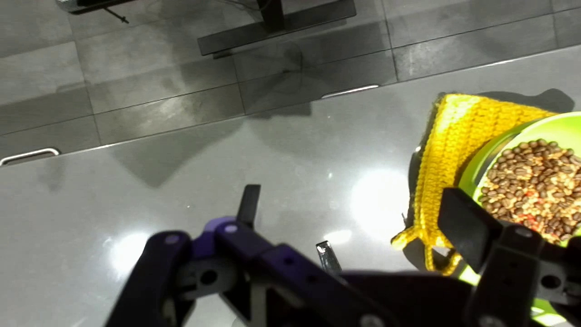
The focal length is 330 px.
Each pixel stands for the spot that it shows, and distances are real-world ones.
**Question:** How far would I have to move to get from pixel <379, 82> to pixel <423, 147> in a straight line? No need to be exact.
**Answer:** 0.95 m

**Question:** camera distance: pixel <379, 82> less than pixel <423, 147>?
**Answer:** no

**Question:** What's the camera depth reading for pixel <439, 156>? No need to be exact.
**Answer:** 0.37 m

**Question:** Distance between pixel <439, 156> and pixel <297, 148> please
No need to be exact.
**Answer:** 0.16 m

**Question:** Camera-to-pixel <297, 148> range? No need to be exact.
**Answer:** 0.40 m

